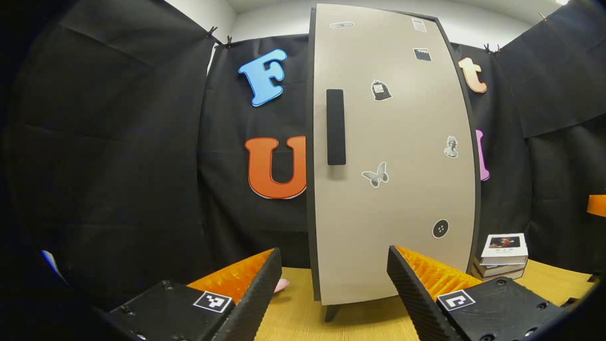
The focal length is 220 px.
Operator: Please report the distance between the lens and the spot at pixel (184,233). (Unit: inches)
Robot: 30.0 inches.
Operator: What's the distance from my viewpoint to the spot at pixel (198,193), in inches?
Robot: 34.2 inches.
Operator: How far away from the viewer does the spot at pixel (522,174) sit, in inches?
Robot: 26.1 inches.
Operator: Give an estimate of the distance between the spot at pixel (184,233) and the spot at pixel (298,211). (Unit: inches)
Robot: 19.8 inches.
Operator: How far does the spot at pixel (179,101) lie from the point of view of this shot, in inches?
Robot: 29.6 inches.
Operator: If I'm looking through this camera, how far away is the spot at pixel (493,123), in inches?
Robot: 29.3 inches.
Operator: please estimate depth for the spot at pixel (298,211)
(Unit: inches)
Robot: 32.0 inches.
Operator: Not the pixel distance, the real one: how far is the spot at pixel (522,174) from the spot at pixel (187,97), in inches?
Robot: 66.4 inches.
